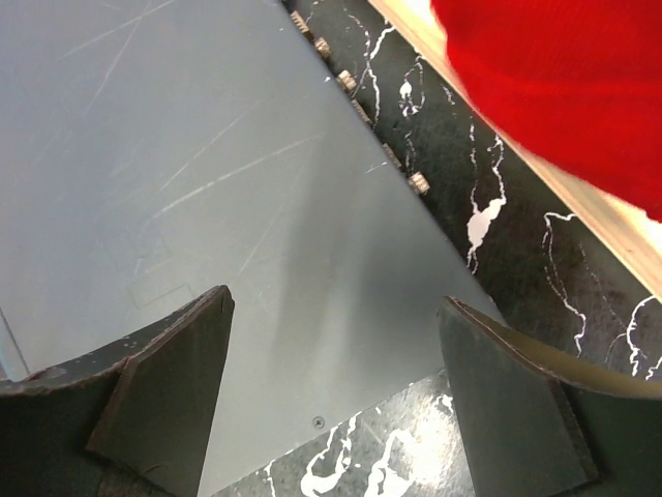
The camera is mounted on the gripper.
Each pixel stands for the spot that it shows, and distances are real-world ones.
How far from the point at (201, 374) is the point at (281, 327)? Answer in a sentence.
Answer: Taking depth into account, the point at (281, 327) and the point at (201, 374) are 0.086m apart.
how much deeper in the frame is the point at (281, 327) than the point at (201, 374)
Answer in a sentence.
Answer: How much farther the point at (281, 327) is than the point at (201, 374) from the camera: 0.085m.
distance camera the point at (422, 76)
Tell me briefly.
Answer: The camera depth at the point at (422, 76) is 0.219m.
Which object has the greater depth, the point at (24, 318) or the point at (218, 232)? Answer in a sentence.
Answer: In this photo, of the point at (24, 318) and the point at (218, 232), the more distant one is the point at (24, 318).
